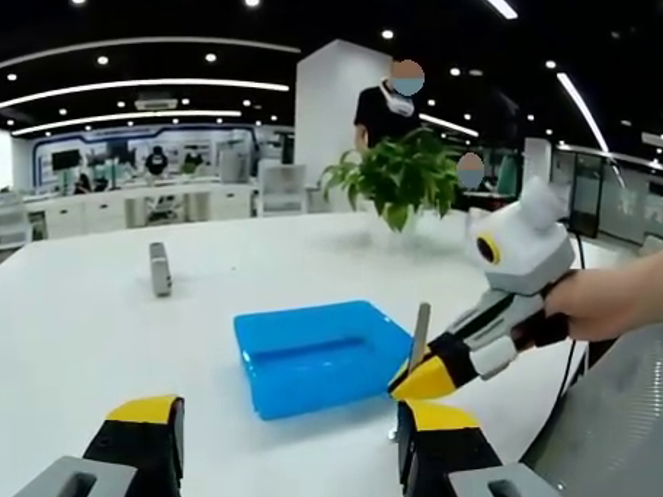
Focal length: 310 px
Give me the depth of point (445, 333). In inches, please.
approximately 9.7 in
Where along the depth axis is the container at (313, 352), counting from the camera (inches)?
approximately 13.7 in
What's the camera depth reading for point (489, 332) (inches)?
approximately 7.7 in
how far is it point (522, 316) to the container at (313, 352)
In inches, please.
approximately 9.4 in
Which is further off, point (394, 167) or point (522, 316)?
point (394, 167)
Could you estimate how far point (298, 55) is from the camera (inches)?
approximately 152.0 in
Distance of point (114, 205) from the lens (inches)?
approximately 82.0 in
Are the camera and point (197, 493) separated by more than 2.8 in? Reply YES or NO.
YES
